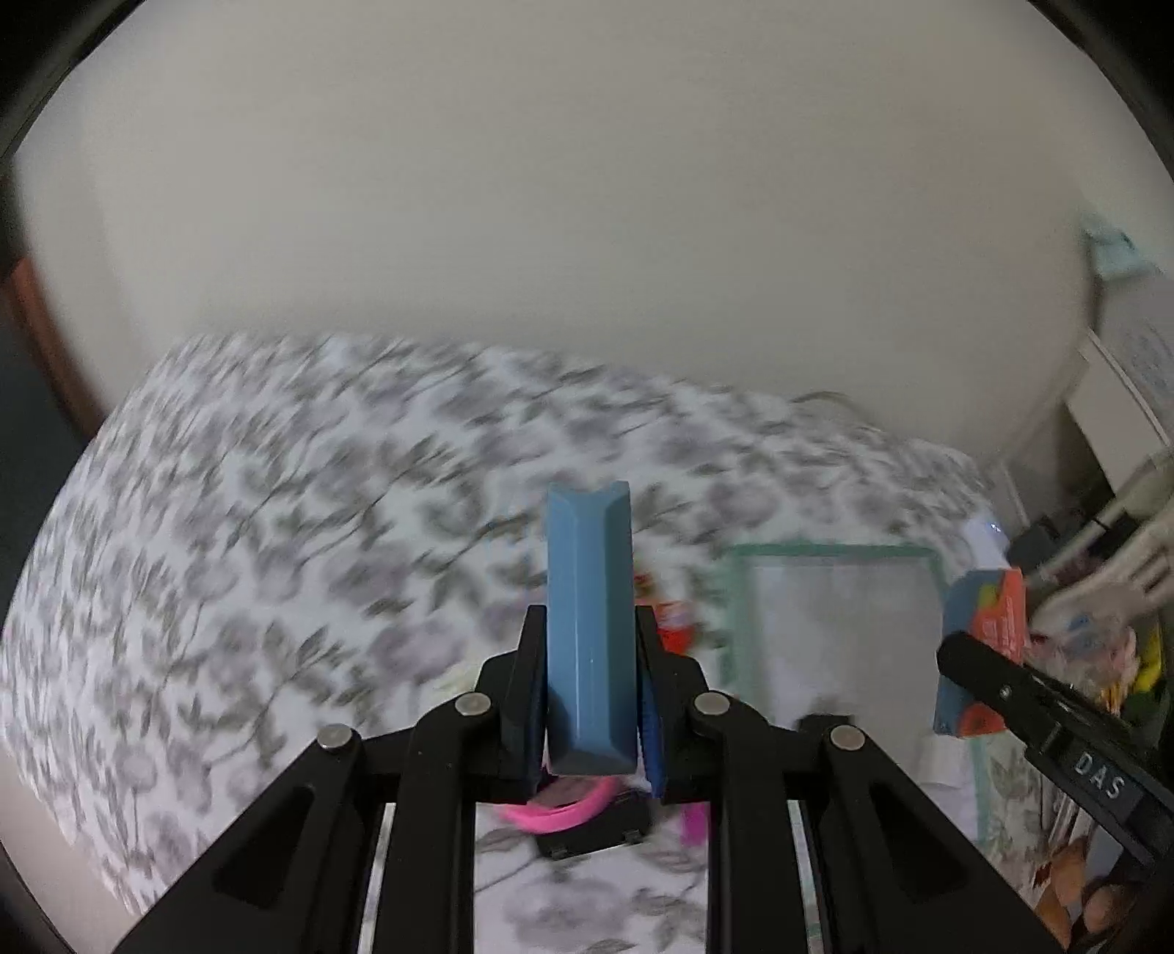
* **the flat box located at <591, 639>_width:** 18 millimetres
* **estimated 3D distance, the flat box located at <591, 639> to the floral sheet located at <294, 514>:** 337 millimetres
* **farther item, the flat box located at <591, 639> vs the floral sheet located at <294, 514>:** the floral sheet
